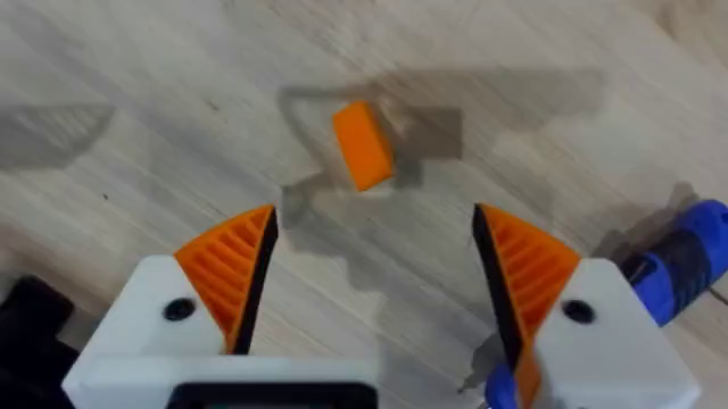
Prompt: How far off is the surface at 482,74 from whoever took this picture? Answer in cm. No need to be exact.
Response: About 27 cm

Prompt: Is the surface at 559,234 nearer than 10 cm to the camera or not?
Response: No

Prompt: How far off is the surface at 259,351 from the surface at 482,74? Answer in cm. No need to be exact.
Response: About 27 cm

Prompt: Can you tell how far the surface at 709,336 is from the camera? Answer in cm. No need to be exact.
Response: About 32 cm

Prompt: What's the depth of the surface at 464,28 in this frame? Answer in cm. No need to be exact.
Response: About 27 cm

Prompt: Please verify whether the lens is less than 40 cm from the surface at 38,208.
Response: Yes

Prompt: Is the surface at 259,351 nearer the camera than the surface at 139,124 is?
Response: No

